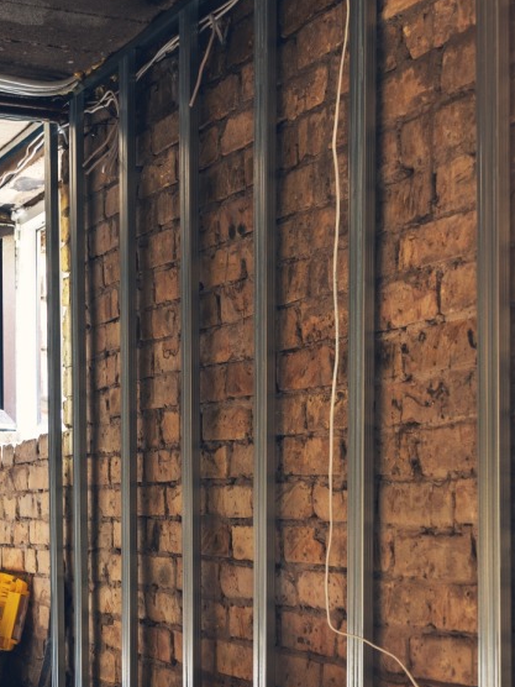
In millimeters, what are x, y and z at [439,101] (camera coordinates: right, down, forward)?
(469, -622, 3276)

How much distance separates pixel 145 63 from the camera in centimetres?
510

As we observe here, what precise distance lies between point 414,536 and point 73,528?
258 centimetres

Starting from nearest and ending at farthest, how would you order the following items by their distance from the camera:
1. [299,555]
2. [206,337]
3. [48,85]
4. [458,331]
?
[458,331]
[299,555]
[206,337]
[48,85]

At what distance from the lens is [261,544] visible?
12.9ft

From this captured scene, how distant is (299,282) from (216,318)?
2.04 feet

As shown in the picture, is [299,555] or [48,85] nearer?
[299,555]

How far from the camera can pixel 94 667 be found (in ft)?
17.7

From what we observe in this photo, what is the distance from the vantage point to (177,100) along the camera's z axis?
483 centimetres

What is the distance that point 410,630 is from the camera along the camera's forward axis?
3267 mm

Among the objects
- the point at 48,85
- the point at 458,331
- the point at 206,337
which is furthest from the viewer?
the point at 48,85

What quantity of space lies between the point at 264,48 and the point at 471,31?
40.0 inches

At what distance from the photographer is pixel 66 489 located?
18.8 feet

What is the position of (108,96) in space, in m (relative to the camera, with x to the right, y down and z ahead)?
(-0.63, -1.04, 5.38)

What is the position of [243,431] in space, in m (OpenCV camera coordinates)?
(-0.05, 0.29, 4.19)

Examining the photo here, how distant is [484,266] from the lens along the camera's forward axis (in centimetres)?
298

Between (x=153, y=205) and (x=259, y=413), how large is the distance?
1.34 meters

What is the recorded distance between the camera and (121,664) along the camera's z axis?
16.5 ft

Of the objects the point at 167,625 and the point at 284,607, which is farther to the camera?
the point at 167,625

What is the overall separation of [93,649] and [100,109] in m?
2.33

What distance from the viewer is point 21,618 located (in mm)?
6346

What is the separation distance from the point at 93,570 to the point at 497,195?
122 inches

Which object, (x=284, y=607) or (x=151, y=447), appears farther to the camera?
(x=151, y=447)
